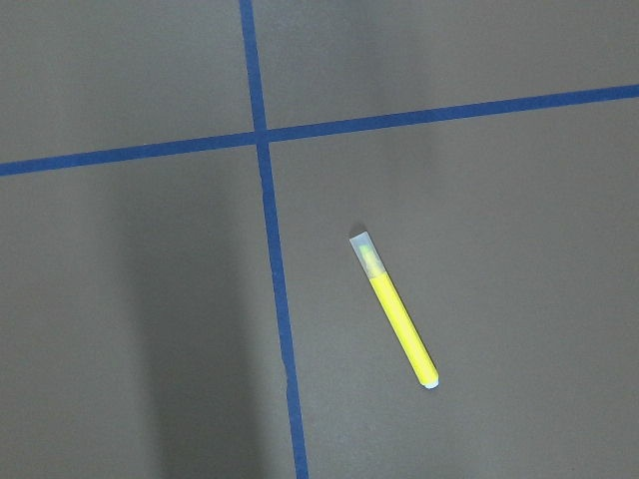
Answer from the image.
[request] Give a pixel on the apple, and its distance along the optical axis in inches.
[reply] I can't spot any apple.
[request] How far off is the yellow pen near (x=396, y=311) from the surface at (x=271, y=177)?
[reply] The actual distance between the surface at (x=271, y=177) and the yellow pen near (x=396, y=311) is close to 5.8 in.
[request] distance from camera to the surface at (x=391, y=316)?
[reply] The surface at (x=391, y=316) is at a depth of 14.4 in.
